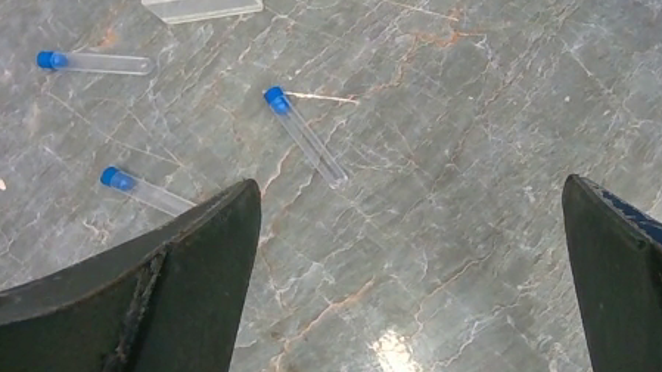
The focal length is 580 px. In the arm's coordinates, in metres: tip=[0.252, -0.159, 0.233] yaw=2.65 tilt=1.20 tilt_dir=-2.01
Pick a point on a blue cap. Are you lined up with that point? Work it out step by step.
Blue cap: at (112, 177)
Where the gripper would land, going straight down: (460, 262)
Error right in the image ≈ -0.231 m
Error up in the image ≈ 0.056 m
Image right, in the arm's axes = (cos(yaw), sin(yaw)) = (cos(2.65), sin(2.65)) = (-0.882, 0.472)
Image up, in the arm's axes = (-sin(yaw), cos(yaw)) = (-0.472, -0.882)
Move = error right × image right + error up × image up = -0.231 × (-0.882, 0.472) + 0.056 × (-0.472, -0.882) = (0.177, -0.158) m
New position = tip + move = (0.252, -0.159) + (0.177, -0.158) = (0.429, -0.317) m
Distance to move = √(0.177² + (-0.158)²) = 0.237 m
Lined up (within 0.02 m)? 0.237 ≥ 0.02, so no
